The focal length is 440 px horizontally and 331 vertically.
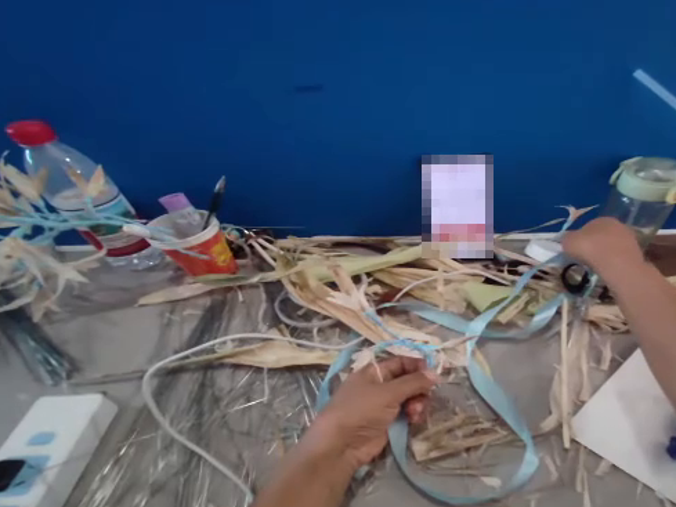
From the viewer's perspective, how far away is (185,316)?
0.51m

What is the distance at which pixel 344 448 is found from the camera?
0.954ft

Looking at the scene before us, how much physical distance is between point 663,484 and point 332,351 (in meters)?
0.30

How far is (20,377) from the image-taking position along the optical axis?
0.48 meters

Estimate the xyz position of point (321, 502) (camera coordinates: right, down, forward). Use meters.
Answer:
(-0.009, 0.212, 0.276)

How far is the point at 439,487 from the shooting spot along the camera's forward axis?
0.31 metres

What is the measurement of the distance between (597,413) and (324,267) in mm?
311

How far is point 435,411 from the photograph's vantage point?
1.195ft

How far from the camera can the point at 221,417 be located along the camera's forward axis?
397 mm

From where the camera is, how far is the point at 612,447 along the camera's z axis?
30.6 cm

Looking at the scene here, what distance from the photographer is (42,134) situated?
463 mm

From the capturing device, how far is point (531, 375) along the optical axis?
375 millimetres

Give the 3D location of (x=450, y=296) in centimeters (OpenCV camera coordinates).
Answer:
(12.6, 6.3, 47.1)

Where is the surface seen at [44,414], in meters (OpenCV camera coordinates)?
(-0.230, 0.175, 0.396)
